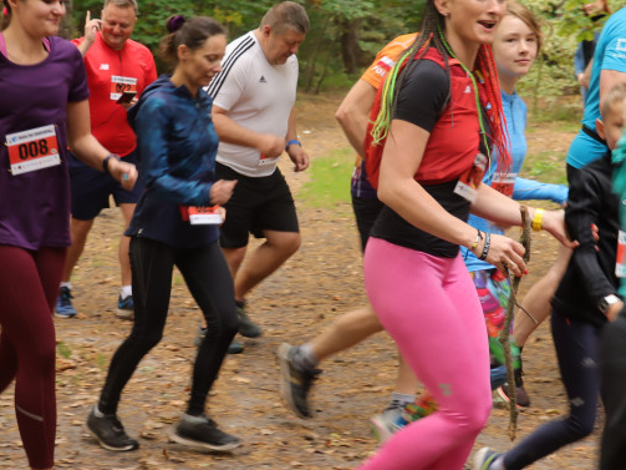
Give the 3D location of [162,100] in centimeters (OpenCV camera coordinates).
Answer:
(-76, -68, 568)

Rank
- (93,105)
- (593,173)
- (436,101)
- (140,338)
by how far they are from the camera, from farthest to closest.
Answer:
(93,105) > (140,338) > (593,173) > (436,101)

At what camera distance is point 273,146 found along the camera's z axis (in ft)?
21.3

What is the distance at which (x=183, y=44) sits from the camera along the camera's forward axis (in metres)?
5.67

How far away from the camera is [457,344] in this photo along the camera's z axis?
4095 millimetres

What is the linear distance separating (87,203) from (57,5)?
396cm

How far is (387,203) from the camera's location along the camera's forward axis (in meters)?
4.06

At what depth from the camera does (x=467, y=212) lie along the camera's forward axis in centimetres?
434

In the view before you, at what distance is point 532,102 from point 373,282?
21361 mm

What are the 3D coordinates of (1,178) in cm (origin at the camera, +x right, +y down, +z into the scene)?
(-128, -23, 461)

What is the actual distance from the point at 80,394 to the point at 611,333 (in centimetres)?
415

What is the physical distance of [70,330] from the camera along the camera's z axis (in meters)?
8.24

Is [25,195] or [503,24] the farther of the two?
[503,24]

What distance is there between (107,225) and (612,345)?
11.0m

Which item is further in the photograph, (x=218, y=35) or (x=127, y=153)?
(x=127, y=153)

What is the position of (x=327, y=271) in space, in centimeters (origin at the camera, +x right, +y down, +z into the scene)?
(15, 36, 1113)

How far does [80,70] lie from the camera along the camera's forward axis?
492 cm

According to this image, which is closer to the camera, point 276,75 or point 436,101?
point 436,101

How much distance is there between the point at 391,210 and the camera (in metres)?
4.17

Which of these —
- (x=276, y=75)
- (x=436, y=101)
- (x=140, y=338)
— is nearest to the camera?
(x=436, y=101)

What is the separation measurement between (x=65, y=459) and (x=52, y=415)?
1.07 meters

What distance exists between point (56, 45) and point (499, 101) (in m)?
1.89

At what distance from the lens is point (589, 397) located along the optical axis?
469 cm
